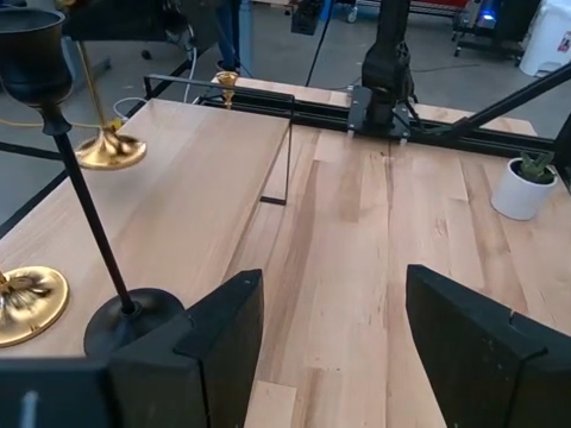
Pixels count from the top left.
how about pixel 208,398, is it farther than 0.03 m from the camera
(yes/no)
Yes
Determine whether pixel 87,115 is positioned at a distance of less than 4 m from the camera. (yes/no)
Yes
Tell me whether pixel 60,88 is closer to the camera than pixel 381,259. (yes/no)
Yes
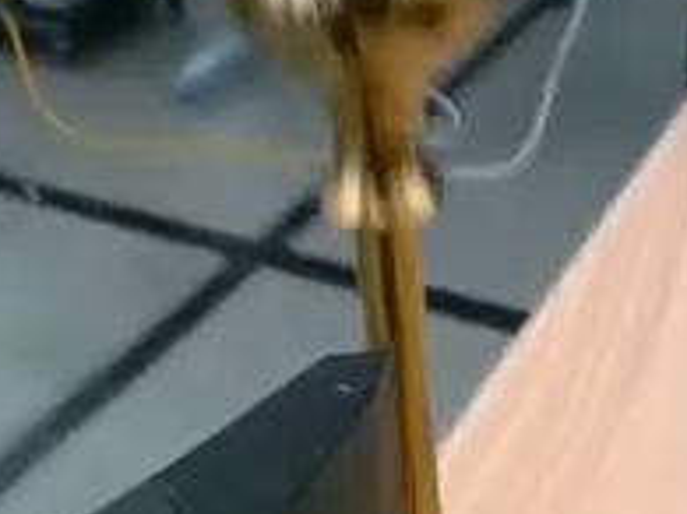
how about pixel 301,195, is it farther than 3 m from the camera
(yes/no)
No
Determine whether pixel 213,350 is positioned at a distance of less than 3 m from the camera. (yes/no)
Yes
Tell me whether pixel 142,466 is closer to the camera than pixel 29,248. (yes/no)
Yes
